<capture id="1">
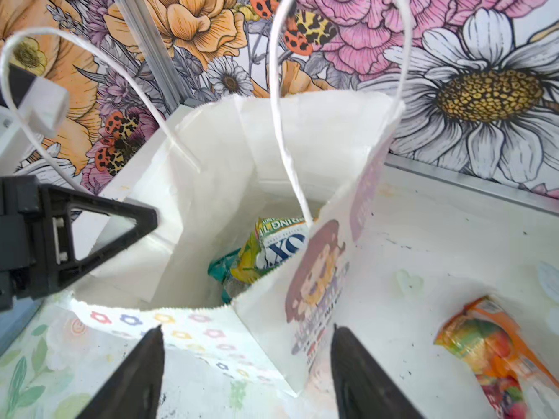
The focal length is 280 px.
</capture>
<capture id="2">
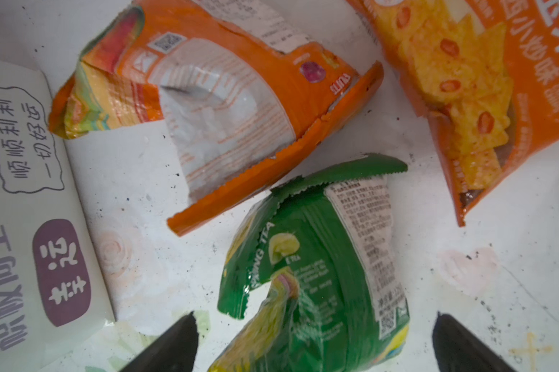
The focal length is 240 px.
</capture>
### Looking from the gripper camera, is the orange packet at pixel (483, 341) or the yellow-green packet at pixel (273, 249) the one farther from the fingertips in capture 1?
orange packet

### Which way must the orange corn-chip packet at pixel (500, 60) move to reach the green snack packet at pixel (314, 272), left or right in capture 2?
left

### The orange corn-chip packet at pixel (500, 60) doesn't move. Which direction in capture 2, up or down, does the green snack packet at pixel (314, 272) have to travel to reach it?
up

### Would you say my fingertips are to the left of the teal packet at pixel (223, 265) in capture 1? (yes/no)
no

